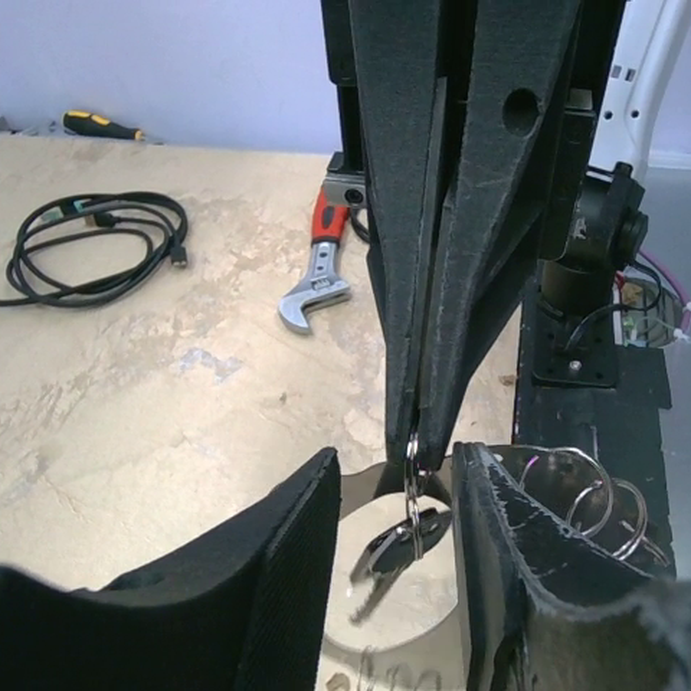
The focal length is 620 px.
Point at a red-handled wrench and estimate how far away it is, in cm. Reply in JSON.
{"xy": [323, 288], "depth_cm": 58.1}
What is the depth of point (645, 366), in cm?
52.3
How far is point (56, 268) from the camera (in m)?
0.62
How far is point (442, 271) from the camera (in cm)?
13.5
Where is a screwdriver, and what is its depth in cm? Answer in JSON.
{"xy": [85, 123], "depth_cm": 82.8}
